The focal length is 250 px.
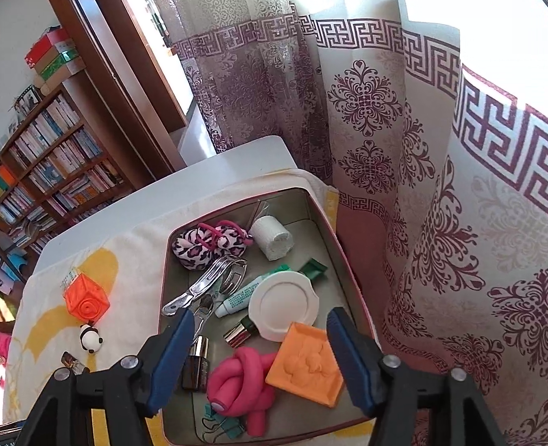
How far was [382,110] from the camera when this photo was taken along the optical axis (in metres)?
0.357

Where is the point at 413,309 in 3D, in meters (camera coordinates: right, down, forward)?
(0.170, 0.099, 0.253)

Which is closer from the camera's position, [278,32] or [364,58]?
[364,58]

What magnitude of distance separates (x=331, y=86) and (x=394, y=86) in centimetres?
10.8

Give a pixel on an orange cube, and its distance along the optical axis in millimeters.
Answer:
(86, 299), 276 millimeters

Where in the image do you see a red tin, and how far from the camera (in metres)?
(167, 271), 0.251 metres

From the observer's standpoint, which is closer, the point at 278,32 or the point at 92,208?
the point at 278,32

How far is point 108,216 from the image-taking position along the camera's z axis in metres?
0.498

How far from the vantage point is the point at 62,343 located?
0.905 feet

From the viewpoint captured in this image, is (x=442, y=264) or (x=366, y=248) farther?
(x=366, y=248)

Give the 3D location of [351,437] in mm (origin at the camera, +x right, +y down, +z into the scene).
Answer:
(70, 177, 144)

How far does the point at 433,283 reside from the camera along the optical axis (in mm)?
197

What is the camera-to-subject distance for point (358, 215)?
598 mm

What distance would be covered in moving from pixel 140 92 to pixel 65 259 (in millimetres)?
1291

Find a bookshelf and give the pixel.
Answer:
[41,161]

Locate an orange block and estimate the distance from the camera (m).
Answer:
(309, 364), 0.155 m

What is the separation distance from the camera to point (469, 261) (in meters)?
0.144

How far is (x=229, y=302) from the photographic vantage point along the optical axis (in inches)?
9.81

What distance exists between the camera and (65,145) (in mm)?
1048

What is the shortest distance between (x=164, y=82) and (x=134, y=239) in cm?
233.9

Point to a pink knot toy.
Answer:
(242,385)

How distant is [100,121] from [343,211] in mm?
1325

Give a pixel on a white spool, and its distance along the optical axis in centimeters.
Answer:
(284, 306), 21.6 centimeters
